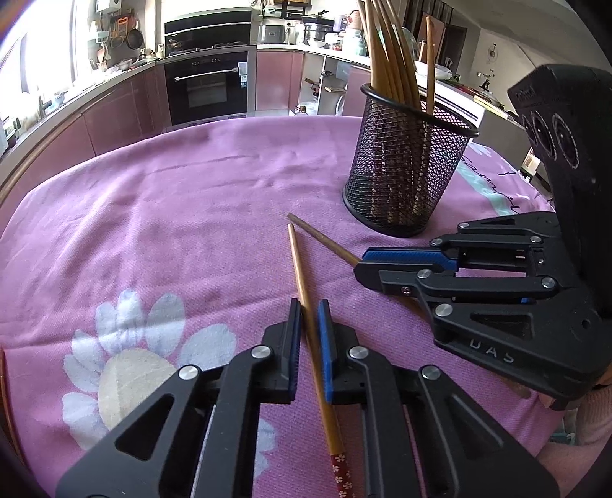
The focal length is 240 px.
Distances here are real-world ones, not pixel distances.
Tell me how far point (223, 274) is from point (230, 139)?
0.171 metres

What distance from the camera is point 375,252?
5.35 inches

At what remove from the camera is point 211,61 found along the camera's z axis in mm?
1397

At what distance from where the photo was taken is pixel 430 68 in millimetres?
135

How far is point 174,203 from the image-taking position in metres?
0.167

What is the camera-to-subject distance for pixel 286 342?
0.084 m

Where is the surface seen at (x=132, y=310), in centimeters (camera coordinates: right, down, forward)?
(-10.2, 3.7, 10.7)

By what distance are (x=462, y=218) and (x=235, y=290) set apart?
0.211 m

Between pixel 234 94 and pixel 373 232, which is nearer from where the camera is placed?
pixel 373 232

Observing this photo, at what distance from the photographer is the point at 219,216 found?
0.162 metres

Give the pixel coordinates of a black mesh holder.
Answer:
(405, 168)

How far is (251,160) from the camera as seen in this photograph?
21.3 centimetres

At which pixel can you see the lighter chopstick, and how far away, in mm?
[299,268], 138 mm

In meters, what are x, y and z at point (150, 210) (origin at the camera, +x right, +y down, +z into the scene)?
(-0.127, -0.029, 0.159)

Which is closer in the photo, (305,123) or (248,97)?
(305,123)

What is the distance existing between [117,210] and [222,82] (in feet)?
6.873

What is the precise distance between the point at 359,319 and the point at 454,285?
5.7cm

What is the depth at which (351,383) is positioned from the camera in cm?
6.6

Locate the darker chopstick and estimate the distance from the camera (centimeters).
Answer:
(321, 239), 15.7 centimeters

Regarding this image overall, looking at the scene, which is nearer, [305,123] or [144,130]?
[305,123]
